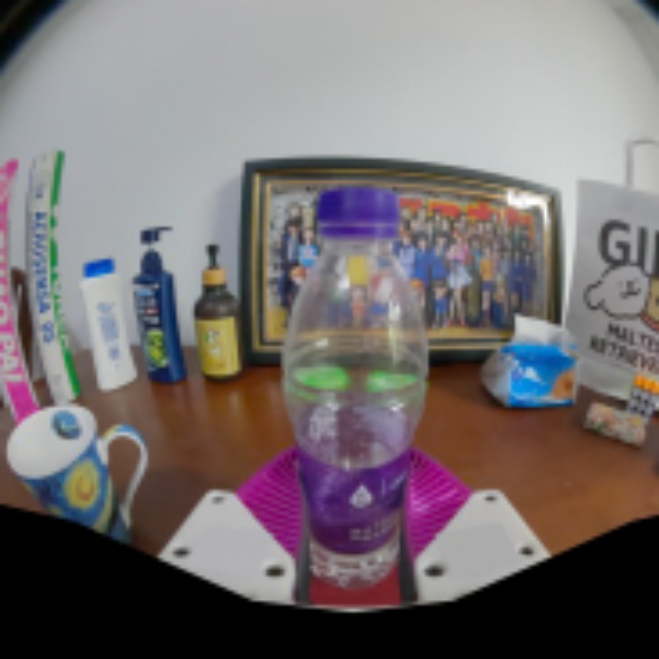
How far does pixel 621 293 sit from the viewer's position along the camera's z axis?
1.054 ft

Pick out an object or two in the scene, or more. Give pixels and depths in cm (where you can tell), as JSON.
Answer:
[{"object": "brown wooden table", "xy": [174, 430], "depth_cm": 33.6}, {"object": "clear water bottle", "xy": [354, 387]}, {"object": "white mug", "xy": [70, 466]}]

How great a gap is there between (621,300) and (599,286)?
0.155ft

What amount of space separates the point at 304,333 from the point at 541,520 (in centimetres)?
26.3

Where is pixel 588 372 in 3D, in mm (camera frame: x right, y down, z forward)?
(427, 74, 385)

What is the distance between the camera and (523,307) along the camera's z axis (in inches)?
20.08

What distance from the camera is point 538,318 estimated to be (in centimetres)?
51.0

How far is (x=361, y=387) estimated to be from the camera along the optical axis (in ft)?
0.314

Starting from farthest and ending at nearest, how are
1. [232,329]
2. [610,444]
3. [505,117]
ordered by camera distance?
[505,117] → [232,329] → [610,444]

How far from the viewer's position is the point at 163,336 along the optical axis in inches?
16.71

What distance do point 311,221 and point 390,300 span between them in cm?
43.8

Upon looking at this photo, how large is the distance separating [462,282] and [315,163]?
32.1 centimetres

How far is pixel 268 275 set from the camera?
0.509 metres

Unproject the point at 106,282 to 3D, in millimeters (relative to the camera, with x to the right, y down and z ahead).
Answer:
(-340, -68, 380)

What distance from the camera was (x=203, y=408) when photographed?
1.269 ft

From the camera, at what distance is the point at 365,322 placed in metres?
0.095

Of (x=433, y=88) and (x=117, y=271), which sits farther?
(x=117, y=271)

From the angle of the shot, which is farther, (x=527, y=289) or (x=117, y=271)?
(x=117, y=271)
